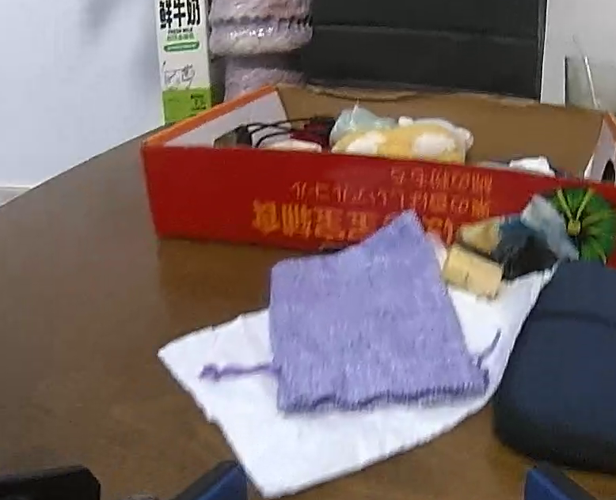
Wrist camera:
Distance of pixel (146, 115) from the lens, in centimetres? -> 90.4 centimetres.
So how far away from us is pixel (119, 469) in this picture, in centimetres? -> 21.5 centimetres.
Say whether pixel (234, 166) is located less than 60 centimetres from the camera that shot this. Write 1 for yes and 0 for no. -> 1
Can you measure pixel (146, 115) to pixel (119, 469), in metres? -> 0.775 metres.
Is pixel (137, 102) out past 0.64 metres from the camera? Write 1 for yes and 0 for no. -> 1
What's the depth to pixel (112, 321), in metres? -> 0.319 metres.
